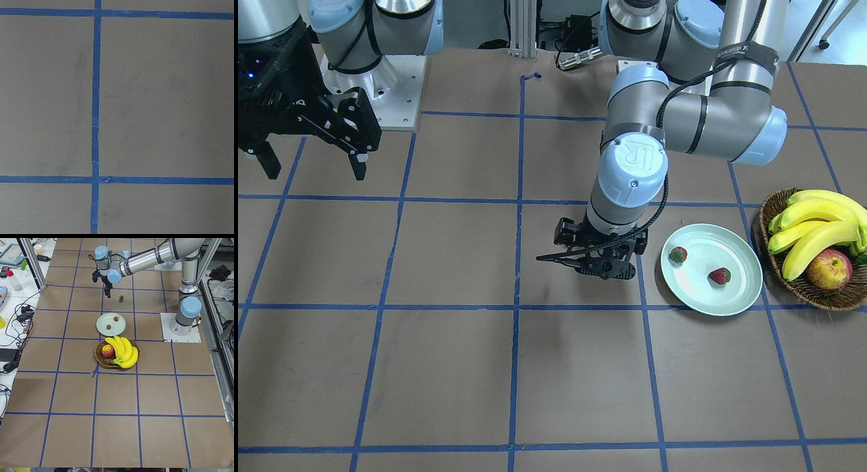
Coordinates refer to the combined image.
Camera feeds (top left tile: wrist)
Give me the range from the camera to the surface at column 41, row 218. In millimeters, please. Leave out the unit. 502
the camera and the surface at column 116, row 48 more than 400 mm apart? yes
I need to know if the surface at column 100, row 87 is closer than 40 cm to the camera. no
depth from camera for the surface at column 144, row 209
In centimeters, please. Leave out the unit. 52.6
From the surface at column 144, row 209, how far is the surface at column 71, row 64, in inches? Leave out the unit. 9.1
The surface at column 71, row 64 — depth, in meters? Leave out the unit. 0.524
